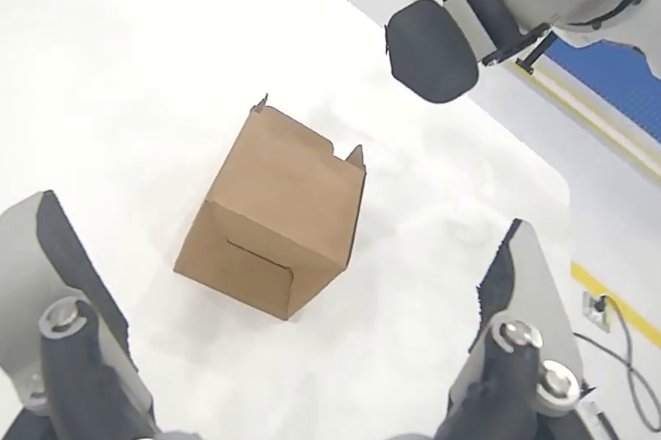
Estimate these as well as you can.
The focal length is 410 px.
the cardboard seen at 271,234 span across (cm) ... 8.0
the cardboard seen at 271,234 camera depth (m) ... 0.206
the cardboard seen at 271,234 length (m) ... 0.115
